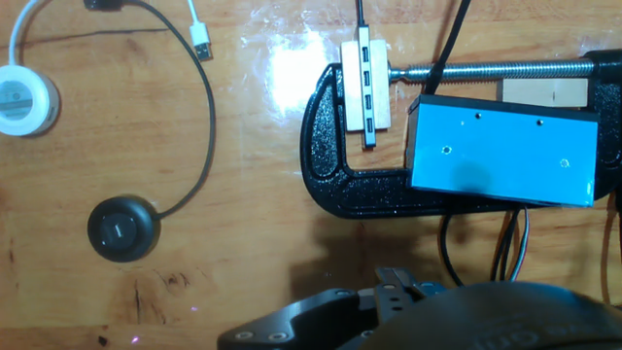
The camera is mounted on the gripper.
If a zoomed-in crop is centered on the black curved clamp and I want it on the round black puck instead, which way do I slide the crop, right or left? Left
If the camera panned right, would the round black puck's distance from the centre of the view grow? Yes
